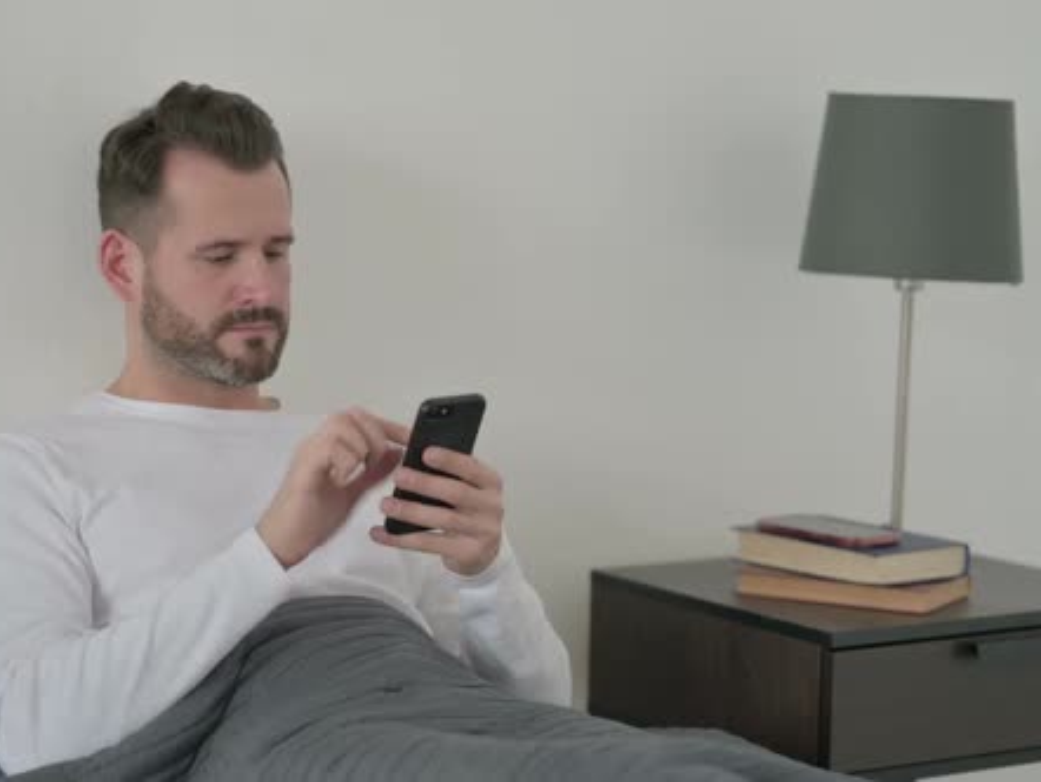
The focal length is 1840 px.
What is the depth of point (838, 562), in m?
2.457
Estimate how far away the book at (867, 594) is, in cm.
245.7
